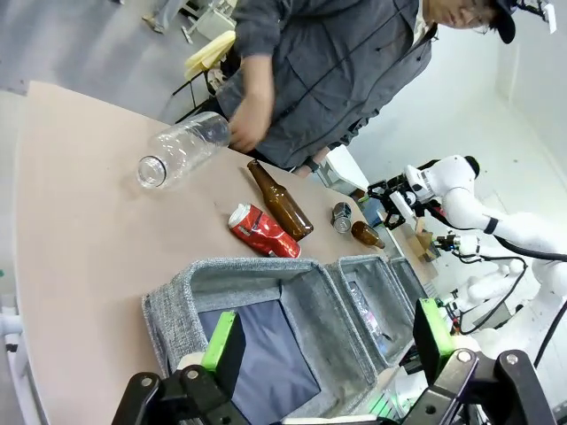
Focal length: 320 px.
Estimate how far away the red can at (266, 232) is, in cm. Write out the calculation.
True size ≈ 5.6 cm
Edge pixels: (255, 249), (275, 221)
Size in pixels = √((275 − 255)² + (249 − 221)²) = 34 px
Depth = focal length × true size ÷ size in pixels = 320 × 5.6 ÷ 34 = 52.7 cm
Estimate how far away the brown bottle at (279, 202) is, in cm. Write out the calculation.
True size ≈ 19.5 cm
Edge pixels: (250, 162), (304, 236)
Size in pixels = √((304 − 250)² + (236 − 162)²) = 92 px
Depth = focal length × true size ÷ size in pixels = 320 × 19.5 ÷ 92 = 67.8 cm
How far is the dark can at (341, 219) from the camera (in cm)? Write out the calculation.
True size ≈ 9.3 cm
Edge pixels: (341, 202), (341, 232)
Size in pixels = 232 − 202 = 30 px
Depth = focal length × true size ÷ size in pixels = 320 × 9.3 ÷ 30 = 99.2 cm
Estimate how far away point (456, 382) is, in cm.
8.0
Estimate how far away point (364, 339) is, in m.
0.505
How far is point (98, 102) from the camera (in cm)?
40.5
